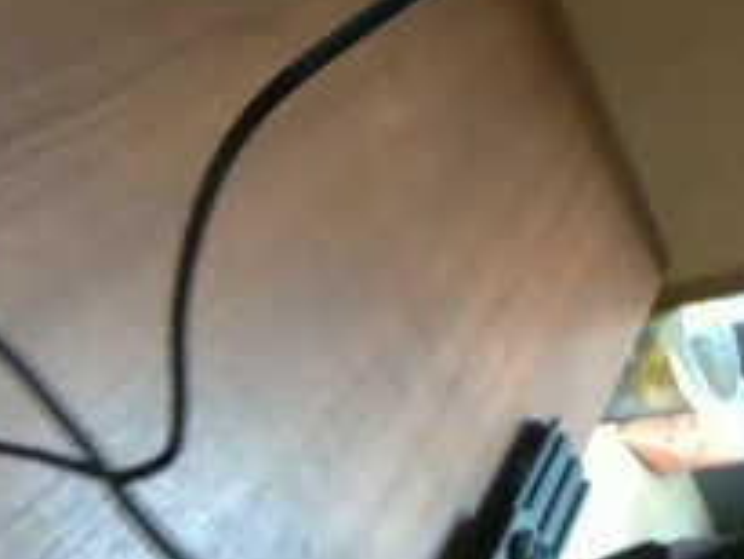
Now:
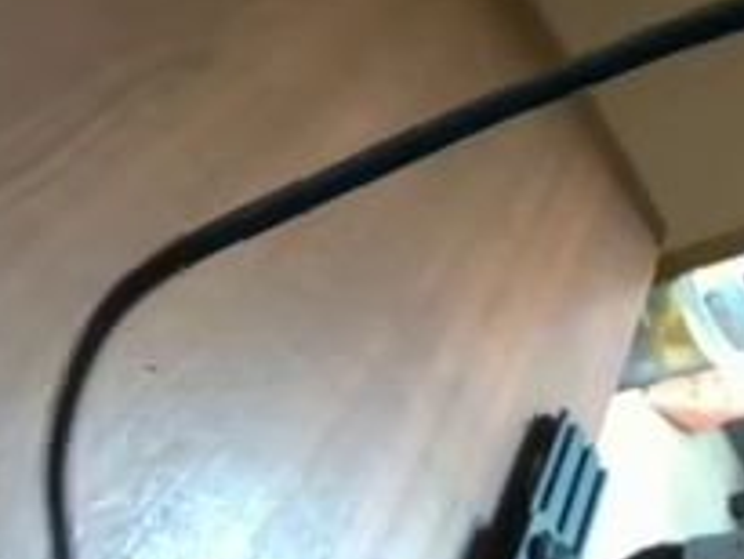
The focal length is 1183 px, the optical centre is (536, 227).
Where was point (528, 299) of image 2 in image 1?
[532, 306]
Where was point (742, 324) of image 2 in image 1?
[724, 374]
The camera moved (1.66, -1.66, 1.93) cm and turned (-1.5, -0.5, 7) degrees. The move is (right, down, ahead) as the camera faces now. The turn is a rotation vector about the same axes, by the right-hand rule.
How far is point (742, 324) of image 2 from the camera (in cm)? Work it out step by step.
Match in image 1: (724, 374)
Lens distortion: small
With the camera's turn undone = (724, 374) rotated by (1.5, 0.5, -7) degrees = (749, 318)
Disparity in x = 749 - 742 = 7 px, too small to triangulate
Depth by eye ≈ 262.7 cm
